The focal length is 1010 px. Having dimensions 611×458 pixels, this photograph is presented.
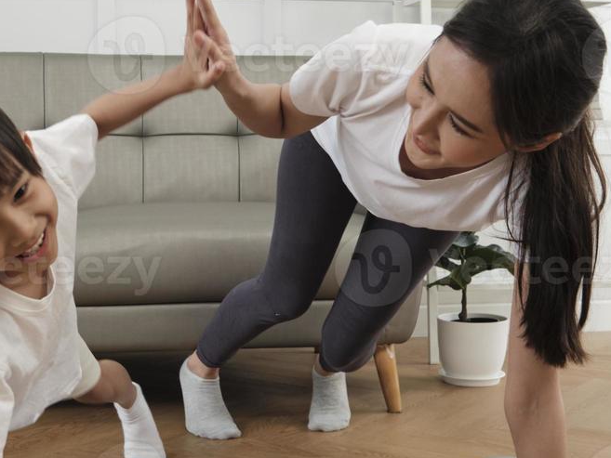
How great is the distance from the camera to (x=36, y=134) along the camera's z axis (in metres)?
1.21

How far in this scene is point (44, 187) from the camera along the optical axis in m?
1.08

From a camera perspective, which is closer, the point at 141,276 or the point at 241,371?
the point at 141,276

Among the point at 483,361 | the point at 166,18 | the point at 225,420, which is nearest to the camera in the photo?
the point at 225,420

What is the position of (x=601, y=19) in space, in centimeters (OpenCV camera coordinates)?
(88, -63, 322)

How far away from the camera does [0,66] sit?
99.2 inches

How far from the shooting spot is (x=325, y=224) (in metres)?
1.70

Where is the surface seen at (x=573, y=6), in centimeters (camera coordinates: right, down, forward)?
(26, -22, 106)

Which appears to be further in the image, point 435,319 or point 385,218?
point 435,319

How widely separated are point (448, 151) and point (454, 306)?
7.22ft

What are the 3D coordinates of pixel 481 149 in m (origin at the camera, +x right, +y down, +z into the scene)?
(0.18, -0.08, 1.08)

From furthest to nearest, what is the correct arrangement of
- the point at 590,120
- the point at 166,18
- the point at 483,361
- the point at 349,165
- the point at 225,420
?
1. the point at 166,18
2. the point at 483,361
3. the point at 225,420
4. the point at 349,165
5. the point at 590,120

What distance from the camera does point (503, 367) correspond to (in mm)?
2706

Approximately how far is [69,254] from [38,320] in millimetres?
123

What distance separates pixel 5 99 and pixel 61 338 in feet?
4.20

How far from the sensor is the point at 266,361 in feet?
8.96

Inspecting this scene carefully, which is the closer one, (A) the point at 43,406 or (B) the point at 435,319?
(A) the point at 43,406

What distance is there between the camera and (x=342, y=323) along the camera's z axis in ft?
5.98

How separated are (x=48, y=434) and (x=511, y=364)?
1.07 m

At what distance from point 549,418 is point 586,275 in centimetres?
19

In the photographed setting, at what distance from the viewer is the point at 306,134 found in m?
1.66

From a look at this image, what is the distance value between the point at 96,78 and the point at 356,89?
1.38 meters

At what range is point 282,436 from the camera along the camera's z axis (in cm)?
200
